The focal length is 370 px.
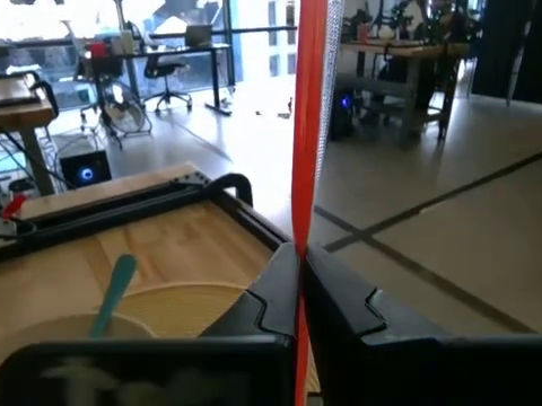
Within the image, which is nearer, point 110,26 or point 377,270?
point 377,270

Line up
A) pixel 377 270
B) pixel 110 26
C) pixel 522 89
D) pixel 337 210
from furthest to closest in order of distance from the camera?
pixel 522 89 → pixel 110 26 → pixel 337 210 → pixel 377 270

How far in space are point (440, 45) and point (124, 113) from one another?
324.7 centimetres

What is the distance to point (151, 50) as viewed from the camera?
4.193m

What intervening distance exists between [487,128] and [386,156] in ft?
4.977

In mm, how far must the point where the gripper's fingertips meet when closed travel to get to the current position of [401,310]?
44

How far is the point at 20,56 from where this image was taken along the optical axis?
3.834 metres

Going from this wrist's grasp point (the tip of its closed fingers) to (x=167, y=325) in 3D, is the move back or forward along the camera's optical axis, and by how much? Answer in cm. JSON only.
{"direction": "forward", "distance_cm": 26.8}

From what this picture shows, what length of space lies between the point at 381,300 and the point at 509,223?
2599 millimetres

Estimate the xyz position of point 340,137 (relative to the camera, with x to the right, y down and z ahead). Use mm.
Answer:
(724, -688, 3808)

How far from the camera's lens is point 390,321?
63mm

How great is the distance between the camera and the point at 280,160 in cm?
323.5

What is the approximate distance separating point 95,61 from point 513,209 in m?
4.033

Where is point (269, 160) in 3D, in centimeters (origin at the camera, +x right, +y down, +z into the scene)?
(-1.4, -37.4, 324.4)

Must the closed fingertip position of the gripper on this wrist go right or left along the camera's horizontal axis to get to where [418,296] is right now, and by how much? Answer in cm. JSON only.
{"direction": "right", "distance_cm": 67.6}

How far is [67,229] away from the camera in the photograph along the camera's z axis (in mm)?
525

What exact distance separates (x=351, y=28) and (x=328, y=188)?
6.801ft

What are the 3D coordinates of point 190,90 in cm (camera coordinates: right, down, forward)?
(-108.6, -151.5, 493.9)

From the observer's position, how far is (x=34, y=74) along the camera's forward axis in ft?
6.612

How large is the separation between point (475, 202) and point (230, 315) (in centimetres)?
280.9

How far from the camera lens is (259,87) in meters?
5.147

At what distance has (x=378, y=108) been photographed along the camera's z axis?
3.727 metres

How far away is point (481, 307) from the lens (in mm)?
1618

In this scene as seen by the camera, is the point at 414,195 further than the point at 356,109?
No

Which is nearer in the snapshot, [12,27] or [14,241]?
[14,241]

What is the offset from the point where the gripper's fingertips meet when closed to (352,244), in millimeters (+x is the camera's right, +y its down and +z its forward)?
(457, 217, 1986)

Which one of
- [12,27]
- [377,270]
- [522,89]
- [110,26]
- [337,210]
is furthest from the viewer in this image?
[522,89]
